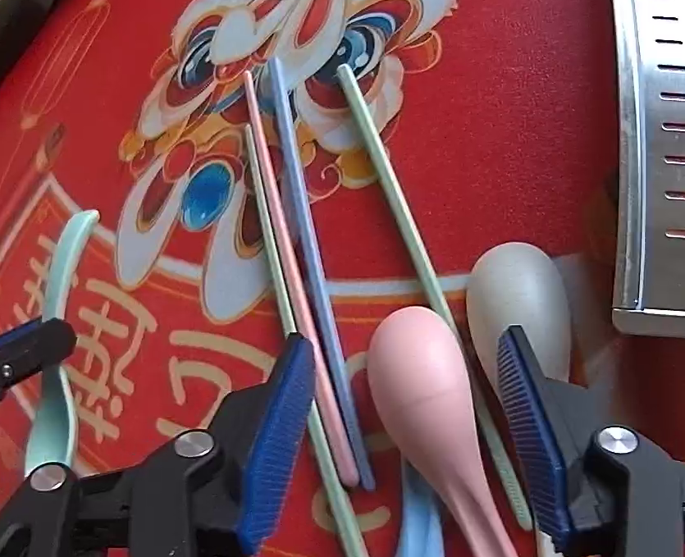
Question: I need the actual distance from pixel <262, 74> to pixel <81, 236>, not the on-screen one. Measure in millimetres. Roughly is fine.
Answer: 137 mm

Question: Depth estimate for pixel <81, 236>, please. Measure in millimetres. Roughly is fine.
Answer: 223 mm

Question: Work out whether pixel <469, 540> or pixel <150, 171> is the more distant one.
Answer: pixel <150, 171>

Question: Who's closer to the camera, pixel <139, 38> or pixel <382, 160>?
Answer: pixel <382, 160>

Question: Checking: how far is pixel <139, 38> from pixel <469, 540>, in millimetres? Roughly is fine.
Answer: 401 mm

